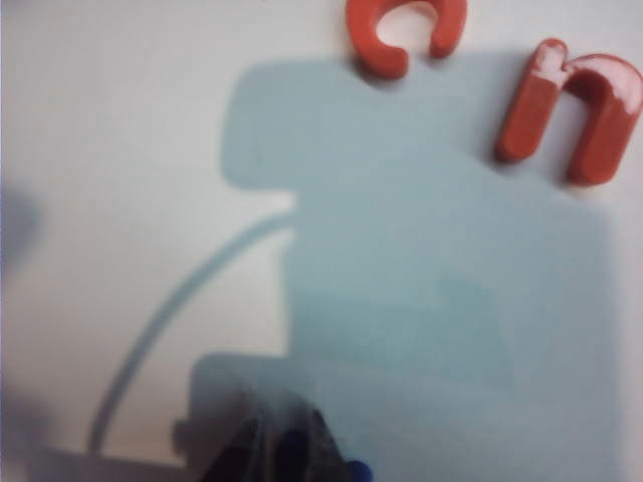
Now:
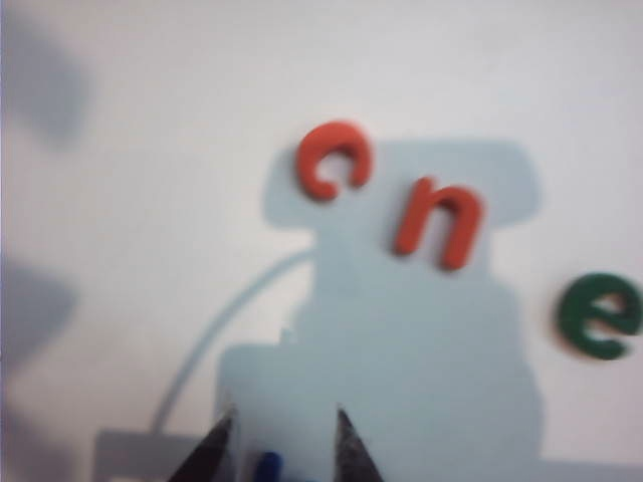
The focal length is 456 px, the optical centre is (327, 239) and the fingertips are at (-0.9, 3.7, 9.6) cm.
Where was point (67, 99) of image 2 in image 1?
out of view
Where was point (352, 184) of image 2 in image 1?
[431, 52]
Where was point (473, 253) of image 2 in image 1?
[622, 162]
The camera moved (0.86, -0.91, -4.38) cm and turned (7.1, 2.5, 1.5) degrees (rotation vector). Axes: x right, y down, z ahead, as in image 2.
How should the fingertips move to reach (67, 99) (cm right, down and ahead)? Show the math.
Same point in image 1: out of view, so can't triangulate
Estimated depth ~ 15.6 cm
Right of the camera = (x - centre x) * depth / focal length = (67 - 327) * 15.6 / 456 = -8.9 cm
Down from the camera = (y - centre y) * depth / focal length = (99 - 239) * 15.6 / 456 = -4.8 cm
Offset = (right, down, depth) - fingertips = (-8.9, -4.8, 15.6) - (-0.9, 3.7, 9.6) = (-8.0, -8.5, 6.0) cm
Would the fingertips close on that exact spot? no
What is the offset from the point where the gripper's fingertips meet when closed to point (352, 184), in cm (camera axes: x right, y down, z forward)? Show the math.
Same point in image 1: (431, 52)
Lens distortion: small
Without the rotation = (431, 52) rotated by (-7.1, -2.5, -1.5) degrees = (402, 114)
Parallax in y = 114 - 184 = -70 px
Pixels from centre = 114 - 239 = -125 px
Depth = (focal length * move down - pixels from centre * move ahead) / parallax = (456 * (-0.91) - (-125) * (-4.38)) / (-70) = (-414.96 - 547.5) / (-70) = -962.46 / (-70) = 13.7 cm
Right of the camera = (x - centre x) * depth / focal length = (352 - 327) * 13.7 / 456 = 0.8 cm
Down from the camera = (y - centre y) * depth / focal length = (184 - 239) * 13.7 / 456 = -1.7 cm
Offset = (right, down, depth) - fingertips = (0.8, -1.7, 13.7) - (-0.9, 3.7, 9.6) = (1.7, -5.4, 4.1) cm
Would the fingertips close on that exact spot? no
